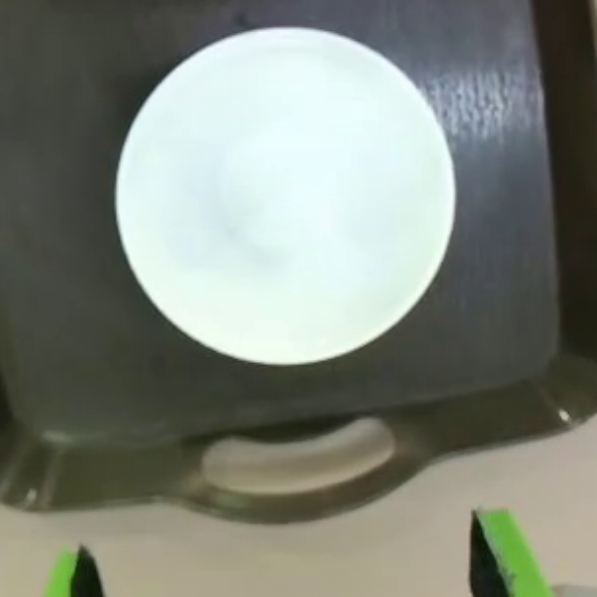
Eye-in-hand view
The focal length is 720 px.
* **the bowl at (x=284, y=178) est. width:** 11.1 centimetres.
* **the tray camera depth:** 26.8 centimetres.
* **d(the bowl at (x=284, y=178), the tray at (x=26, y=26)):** 12.2 centimetres.
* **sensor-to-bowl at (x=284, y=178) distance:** 27.0 centimetres.
